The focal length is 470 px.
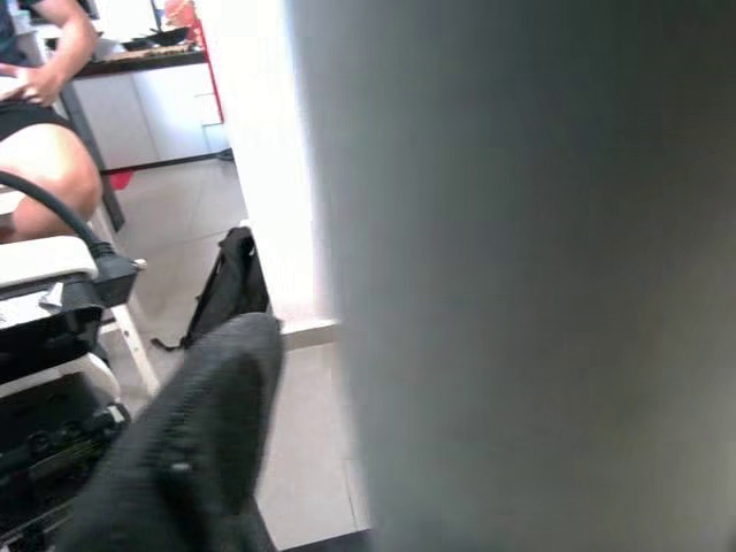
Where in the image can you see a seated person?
[47, 137]

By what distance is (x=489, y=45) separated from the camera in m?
0.099

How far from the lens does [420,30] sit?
4.16 inches

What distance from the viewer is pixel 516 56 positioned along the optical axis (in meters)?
0.098

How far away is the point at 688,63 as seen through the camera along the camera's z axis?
8.6 centimetres

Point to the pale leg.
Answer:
(46,167)

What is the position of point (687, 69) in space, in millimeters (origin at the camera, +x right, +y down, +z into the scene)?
(59, -38, 87)

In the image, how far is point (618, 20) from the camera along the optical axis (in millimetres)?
89

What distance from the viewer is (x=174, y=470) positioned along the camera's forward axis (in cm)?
6.2

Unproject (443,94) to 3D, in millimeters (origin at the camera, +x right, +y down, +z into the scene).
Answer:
(16, -40, 105)

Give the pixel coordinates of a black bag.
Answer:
(227, 288)

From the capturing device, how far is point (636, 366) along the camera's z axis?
7.9 cm

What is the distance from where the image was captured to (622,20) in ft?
0.292
